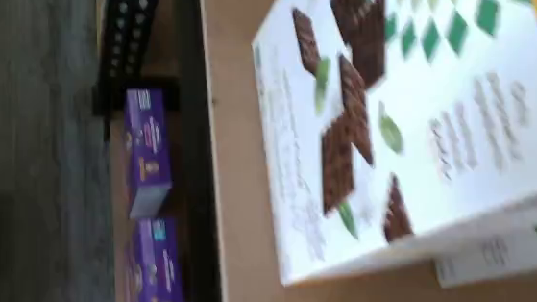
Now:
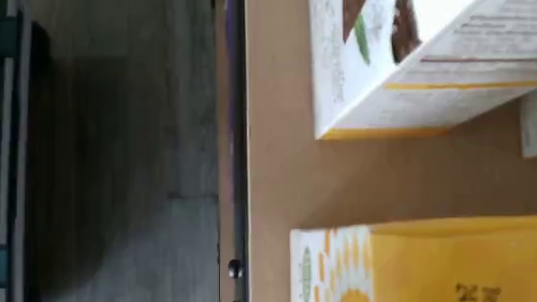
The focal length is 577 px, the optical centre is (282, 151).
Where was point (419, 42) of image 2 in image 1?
[411, 233]
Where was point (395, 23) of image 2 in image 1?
[387, 217]
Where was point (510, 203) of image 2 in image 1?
out of view
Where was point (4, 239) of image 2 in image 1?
out of view
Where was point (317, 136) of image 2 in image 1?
[284, 282]
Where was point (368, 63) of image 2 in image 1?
[356, 237]
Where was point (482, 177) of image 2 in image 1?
out of view
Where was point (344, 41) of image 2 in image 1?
[324, 215]
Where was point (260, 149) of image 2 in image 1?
[239, 298]
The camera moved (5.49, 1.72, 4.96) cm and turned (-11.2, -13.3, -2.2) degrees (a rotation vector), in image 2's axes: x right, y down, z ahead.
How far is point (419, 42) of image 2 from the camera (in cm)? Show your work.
Match in image 1: (411, 233)
Lens distortion: small
Corrected for the turn = (411, 233) rotated by (11.2, 13.3, 2.2) degrees = (559, 129)
Parallax in x = 559 - 419 = 140 px
Pixels from centre = 559 - 282 = 277 px
Depth = (focal length × move right - pixels from centre × move ahead) / parallax = (577 × 5.49 - 277 × 4.96) / 140 = (3167.73 - 1373.92) / 140 = 1793.81 / 140 = 12.8 cm
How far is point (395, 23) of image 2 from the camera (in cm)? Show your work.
Match in image 1: (387, 217)
Lens distortion: small
Corrected for the turn = (387, 217) rotated by (11.2, 13.3, 2.2) degrees = (533, 111)
Parallax in x = 533 - 395 = 138 px
Pixels from centre = 533 - 282 = 251 px
Depth = (focal length × move right - pixels from centre × move ahead) / parallax = (577 × 5.49 - 251 × 4.96) / 138 = (3167.73 - 1244.96) / 138 = 1922.77 / 138 = 13.9 cm
